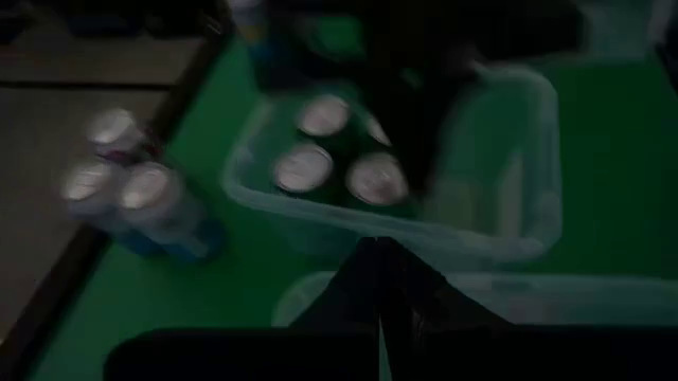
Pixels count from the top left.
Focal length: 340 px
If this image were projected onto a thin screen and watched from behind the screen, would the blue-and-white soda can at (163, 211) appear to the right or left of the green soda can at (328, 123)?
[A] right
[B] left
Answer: [A]
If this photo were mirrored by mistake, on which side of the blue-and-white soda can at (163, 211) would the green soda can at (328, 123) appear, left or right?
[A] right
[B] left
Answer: [B]
